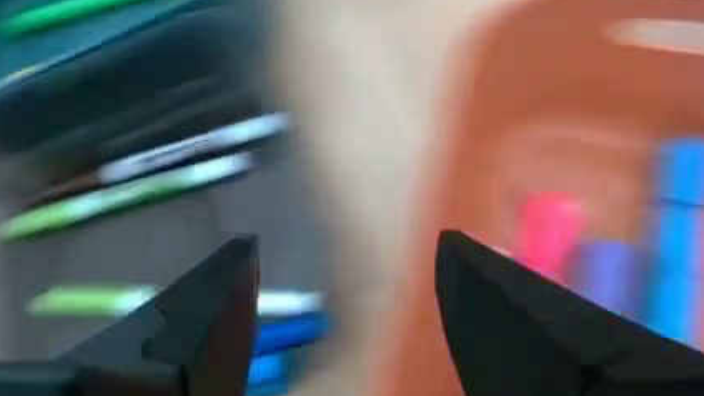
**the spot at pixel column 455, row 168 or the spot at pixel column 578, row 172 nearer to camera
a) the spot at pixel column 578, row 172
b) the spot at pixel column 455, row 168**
b)

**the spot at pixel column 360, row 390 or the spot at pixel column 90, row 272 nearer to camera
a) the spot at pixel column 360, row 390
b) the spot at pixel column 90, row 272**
a)

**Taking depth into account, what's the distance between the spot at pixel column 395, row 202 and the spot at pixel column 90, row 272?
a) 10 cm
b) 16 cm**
b)

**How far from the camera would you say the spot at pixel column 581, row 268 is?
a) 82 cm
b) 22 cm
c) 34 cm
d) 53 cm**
b)

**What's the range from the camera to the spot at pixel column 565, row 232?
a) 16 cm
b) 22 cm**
b)

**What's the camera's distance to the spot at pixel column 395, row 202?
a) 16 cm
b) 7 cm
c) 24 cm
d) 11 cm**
c)

